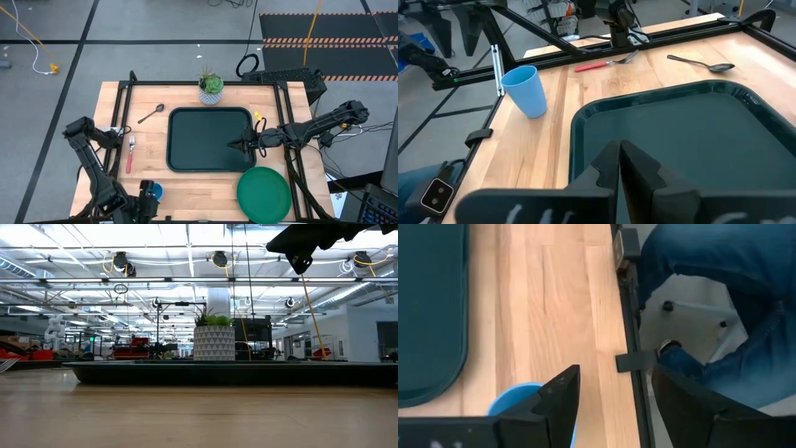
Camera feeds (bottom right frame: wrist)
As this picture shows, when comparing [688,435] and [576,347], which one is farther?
[576,347]

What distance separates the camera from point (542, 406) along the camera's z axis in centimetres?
6.1

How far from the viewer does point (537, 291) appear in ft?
1.007

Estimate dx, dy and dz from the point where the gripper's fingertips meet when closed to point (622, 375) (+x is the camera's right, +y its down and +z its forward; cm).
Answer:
(2.5, 3.5, 18.2)

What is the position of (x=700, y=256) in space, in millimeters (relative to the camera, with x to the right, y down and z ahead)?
(320, -257, 626)

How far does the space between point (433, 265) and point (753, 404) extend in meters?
0.778

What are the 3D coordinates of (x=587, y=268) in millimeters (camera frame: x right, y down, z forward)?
(-18, -110, 319)

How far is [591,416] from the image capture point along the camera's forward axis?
10.95 inches

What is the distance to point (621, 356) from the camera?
290 millimetres

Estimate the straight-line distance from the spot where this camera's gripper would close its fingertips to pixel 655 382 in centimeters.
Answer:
2.1

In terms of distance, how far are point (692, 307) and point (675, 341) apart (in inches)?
8.05

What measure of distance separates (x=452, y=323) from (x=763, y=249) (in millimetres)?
734

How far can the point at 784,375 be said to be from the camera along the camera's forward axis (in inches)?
19.99

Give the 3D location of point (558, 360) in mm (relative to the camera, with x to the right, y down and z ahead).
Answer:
(-58, 33, 290)

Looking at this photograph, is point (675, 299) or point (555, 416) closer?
point (555, 416)

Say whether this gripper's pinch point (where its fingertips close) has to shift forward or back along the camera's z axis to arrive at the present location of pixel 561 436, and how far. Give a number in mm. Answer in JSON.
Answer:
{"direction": "back", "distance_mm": 41}

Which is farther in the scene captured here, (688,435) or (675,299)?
(675,299)

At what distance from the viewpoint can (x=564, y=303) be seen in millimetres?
306

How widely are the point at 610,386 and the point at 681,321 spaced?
3.036 feet

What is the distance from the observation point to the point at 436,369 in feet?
0.902

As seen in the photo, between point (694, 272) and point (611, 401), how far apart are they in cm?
61.1

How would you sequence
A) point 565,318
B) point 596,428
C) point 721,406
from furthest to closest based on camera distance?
point 565,318
point 596,428
point 721,406

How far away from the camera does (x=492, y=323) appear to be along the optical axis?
29.4 cm

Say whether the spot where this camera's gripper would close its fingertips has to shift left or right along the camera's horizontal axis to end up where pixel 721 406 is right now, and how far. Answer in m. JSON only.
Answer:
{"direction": "right", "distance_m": 0.027}

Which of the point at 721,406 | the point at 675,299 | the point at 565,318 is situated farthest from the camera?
the point at 675,299

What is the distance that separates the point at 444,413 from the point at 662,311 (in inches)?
40.45

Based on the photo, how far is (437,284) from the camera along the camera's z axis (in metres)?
0.297
